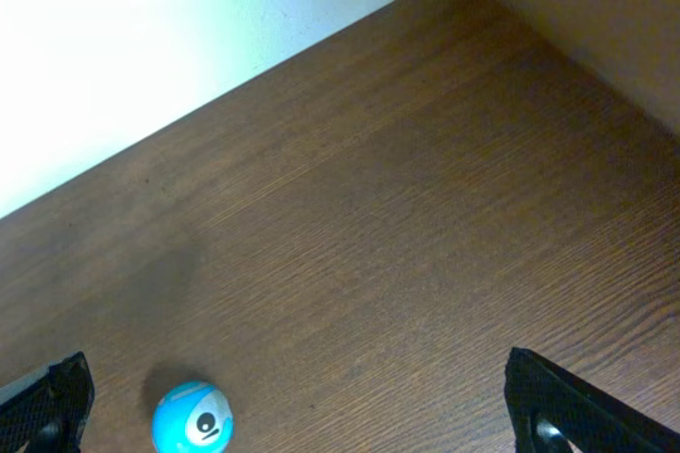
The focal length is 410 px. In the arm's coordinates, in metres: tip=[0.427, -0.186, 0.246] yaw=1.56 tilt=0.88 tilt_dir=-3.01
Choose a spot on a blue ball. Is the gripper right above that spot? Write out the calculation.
Blue ball: at (194, 422)
Going straight down, the gripper lands at: (339, 403)
Error right in the image ≈ -0.098 m
Error up in the image ≈ -0.014 m
Image right, in the arm's axes = (cos(yaw), sin(yaw)) = (cos(1.56), sin(1.56)) = (0.011, 1.000)
Image up, in the arm's axes = (-sin(yaw), cos(yaw)) = (-1.000, 0.011)
Move = error right × image right + error up × image up = -0.098 × (0.011, 1.000) + (-0.014) × (-1.000, 0.011) = (0.013, -0.098) m
Goal = tip + move = (0.427, -0.186) + (0.013, -0.098) = (0.440, -0.284) m
Length of the move = √(0.013² + (-0.098)²) = 0.099 m
Lined up (within 0.02 m)? 0.099 ≥ 0.02, so no
